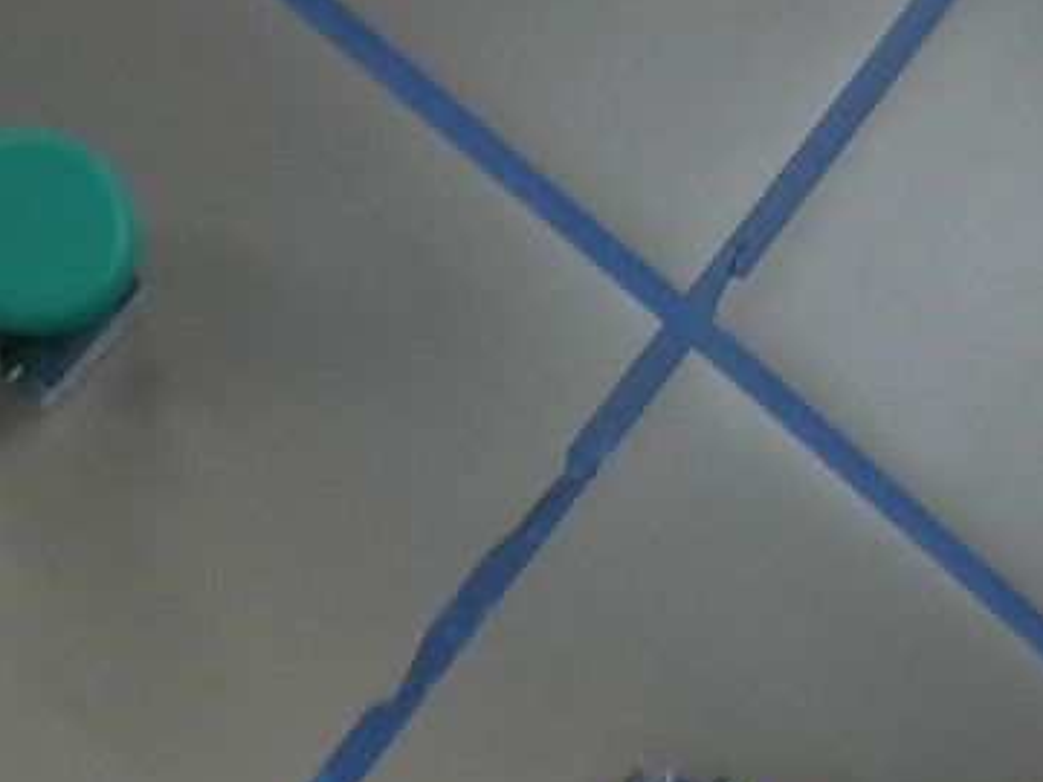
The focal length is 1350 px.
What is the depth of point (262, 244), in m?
0.333
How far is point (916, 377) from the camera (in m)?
0.381
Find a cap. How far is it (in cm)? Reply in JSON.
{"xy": [30, 221], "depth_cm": 24.4}
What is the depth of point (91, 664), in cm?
32.0
